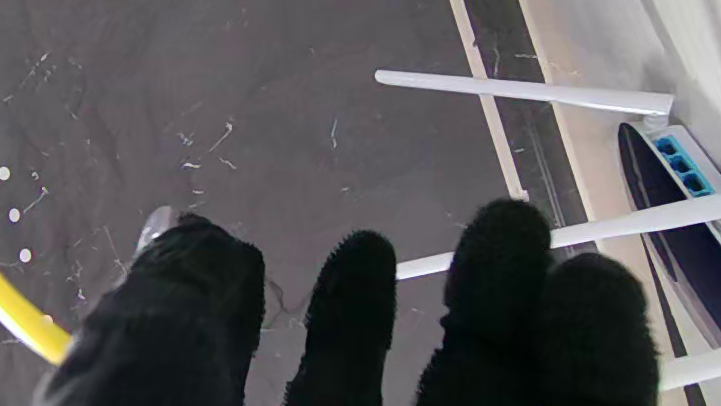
* **the spot at pixel (659,211) camera range (millimetres):** 334
* **depth gap the spot at pixel (77,273) vs the spot at pixel (630,126) (millimetres):** 239
* **nearest pick (the spot at pixel (613,79), the spot at pixel (305,76)):** spot at pixel (613,79)
* **the spot at pixel (44,7) z distance from camera (millimetres):** 641
* **the spot at pixel (305,76) distance from the spot at pixel (659,211) (millimetres):** 386
* **the spot at pixel (642,114) camera distance (millimetres):** 381
